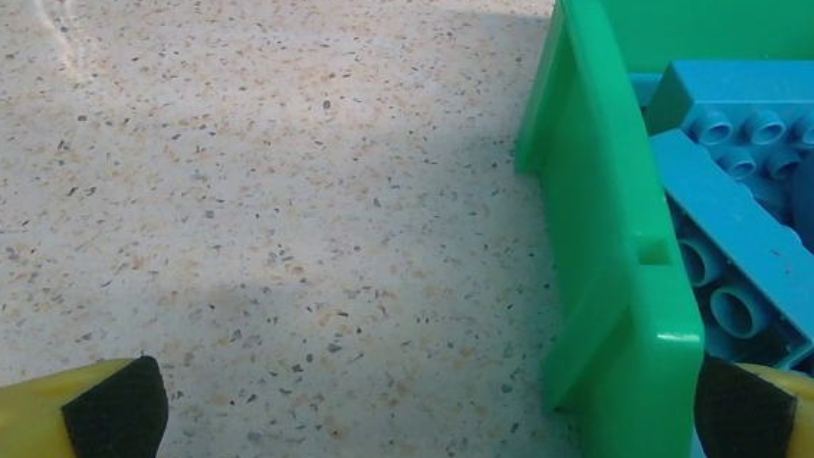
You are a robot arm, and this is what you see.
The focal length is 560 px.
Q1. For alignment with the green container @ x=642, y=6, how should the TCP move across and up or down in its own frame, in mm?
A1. Aligning the claw with the green container @ x=642, y=6 in the gripper's own frame takes 70 mm to the right and 41 mm up.

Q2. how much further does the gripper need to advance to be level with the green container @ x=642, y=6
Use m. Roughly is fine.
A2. I'd say 0.13 m.

